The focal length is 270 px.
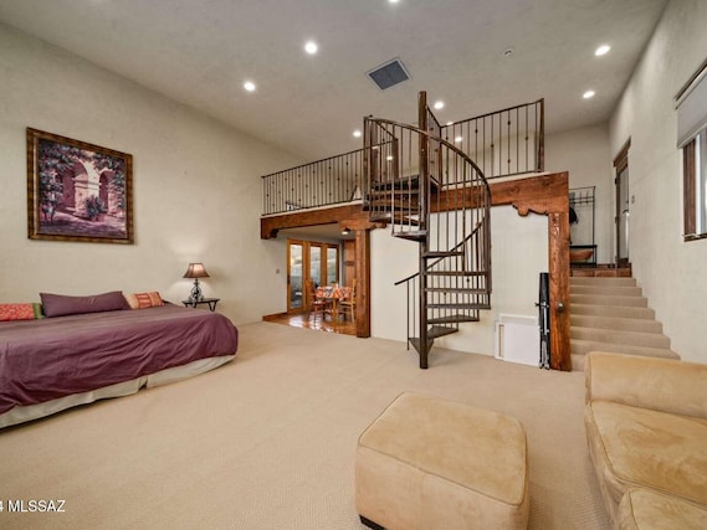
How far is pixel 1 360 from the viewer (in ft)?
7.10

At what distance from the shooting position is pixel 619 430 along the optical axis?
4.32 ft

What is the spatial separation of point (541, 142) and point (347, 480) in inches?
170

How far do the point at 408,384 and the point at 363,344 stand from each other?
1.55m

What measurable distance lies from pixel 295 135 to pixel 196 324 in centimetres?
488

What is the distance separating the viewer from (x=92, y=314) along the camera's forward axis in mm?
3625

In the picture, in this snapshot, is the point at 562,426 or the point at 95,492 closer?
the point at 95,492

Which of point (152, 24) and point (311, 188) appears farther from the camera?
point (311, 188)

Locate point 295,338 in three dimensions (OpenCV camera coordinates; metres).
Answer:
(-1.03, 1.30, 4.88)

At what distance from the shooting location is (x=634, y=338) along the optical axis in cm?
330

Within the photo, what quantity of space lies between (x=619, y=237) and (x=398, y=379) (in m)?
5.31

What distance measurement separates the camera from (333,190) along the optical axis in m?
8.86

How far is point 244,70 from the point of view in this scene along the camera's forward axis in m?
4.31

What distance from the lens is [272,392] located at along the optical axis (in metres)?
2.81

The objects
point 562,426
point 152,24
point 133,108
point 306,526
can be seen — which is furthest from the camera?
point 133,108

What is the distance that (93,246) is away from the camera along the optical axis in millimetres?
4178

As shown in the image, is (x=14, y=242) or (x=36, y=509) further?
(x=14, y=242)

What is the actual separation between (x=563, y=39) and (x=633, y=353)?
4.10m

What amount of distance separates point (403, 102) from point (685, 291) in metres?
4.76

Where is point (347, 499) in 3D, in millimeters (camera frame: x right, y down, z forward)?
(-33, 1291, 1512)

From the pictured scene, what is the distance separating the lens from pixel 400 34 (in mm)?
3622

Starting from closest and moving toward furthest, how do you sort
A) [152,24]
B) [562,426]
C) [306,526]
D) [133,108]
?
[306,526] < [562,426] < [152,24] < [133,108]

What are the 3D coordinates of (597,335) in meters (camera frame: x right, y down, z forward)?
(3.14, 0.91, 3.52)
